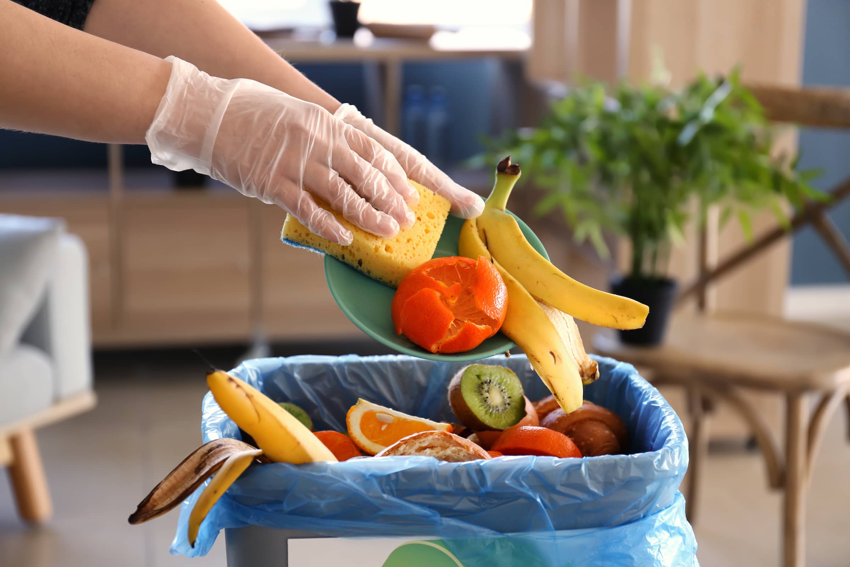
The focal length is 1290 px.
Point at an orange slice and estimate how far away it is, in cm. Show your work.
Location: (384, 426)
Opposite edges: (346, 424), (451, 427)
Apparent size = sqrt((451 - 346)**2 + (427 - 424)**2) = 105 px
Physical size ~ 7.9 cm
Distance = focal length * physical size / apparent size = 1290 * 7.9 / 105 = 97.1 cm
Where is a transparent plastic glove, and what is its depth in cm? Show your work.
Location: (278, 151)
Opposite edges: (160, 103), (413, 215)
Apparent size = sqrt((413 - 160)**2 + (215 - 103)**2) = 277 px
Physical size ~ 19.9 cm
Distance = focal length * physical size / apparent size = 1290 * 19.9 / 277 = 92.7 cm
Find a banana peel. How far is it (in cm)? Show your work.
Location: (231, 452)
Opposite edges: (132, 523), (287, 411)
Apparent size = sqrt((287 - 132)**2 + (523 - 411)**2) = 191 px
Physical size ~ 12.5 cm
Distance = focal length * physical size / apparent size = 1290 * 12.5 / 191 = 84.4 cm
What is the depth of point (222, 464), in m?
0.83
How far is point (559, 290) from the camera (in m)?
0.99
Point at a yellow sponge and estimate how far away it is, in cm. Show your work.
Location: (377, 247)
Opposite edges: (284, 241), (442, 232)
Apparent size = sqrt((442 - 284)**2 + (241 - 232)**2) = 158 px
Physical size ~ 11.8 cm
Distance = focal length * physical size / apparent size = 1290 * 11.8 / 158 = 96.3 cm
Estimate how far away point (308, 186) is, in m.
0.94
